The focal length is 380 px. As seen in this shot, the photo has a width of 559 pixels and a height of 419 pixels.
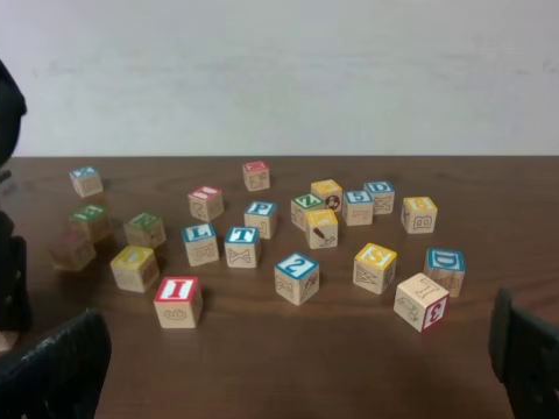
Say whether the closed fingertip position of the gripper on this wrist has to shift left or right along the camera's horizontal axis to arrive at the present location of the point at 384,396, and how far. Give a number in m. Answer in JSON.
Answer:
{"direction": "right", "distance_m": 0.070}

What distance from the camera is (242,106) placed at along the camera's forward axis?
594 mm

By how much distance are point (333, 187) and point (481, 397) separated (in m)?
0.27

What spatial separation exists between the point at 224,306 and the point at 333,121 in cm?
36.6

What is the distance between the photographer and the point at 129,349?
30.5 centimetres

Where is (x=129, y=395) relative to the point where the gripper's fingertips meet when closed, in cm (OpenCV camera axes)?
(-11.0, 9.7, 17.6)

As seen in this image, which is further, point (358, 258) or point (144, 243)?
point (144, 243)

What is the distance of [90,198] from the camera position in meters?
0.53

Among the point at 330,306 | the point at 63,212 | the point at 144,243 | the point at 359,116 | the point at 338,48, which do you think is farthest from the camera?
the point at 359,116

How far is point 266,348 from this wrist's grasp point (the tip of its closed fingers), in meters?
0.22

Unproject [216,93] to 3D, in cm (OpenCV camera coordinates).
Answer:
(-9.7, -17.9, 58.6)

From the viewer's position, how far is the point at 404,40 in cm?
52.6

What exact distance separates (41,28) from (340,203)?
501mm

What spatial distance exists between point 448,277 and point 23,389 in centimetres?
32.5

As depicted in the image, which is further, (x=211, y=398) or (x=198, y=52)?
(x=198, y=52)

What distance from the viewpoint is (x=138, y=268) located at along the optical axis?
345mm

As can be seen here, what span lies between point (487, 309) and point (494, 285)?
0.114ft

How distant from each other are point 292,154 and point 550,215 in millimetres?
373

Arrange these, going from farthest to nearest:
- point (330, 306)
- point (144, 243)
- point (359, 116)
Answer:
1. point (359, 116)
2. point (144, 243)
3. point (330, 306)

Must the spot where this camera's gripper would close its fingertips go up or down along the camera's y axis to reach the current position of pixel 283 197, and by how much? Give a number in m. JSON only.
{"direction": "up", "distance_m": 0.051}

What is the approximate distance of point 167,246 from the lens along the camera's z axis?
424mm

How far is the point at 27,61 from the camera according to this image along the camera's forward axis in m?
0.58

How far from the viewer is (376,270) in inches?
13.09

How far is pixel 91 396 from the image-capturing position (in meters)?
0.09

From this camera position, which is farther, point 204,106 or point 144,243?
point 204,106

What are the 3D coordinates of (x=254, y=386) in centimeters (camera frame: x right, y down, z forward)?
(-1.8, 12.7, 27.2)

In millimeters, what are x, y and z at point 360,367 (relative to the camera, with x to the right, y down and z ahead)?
(61, 118, 281)
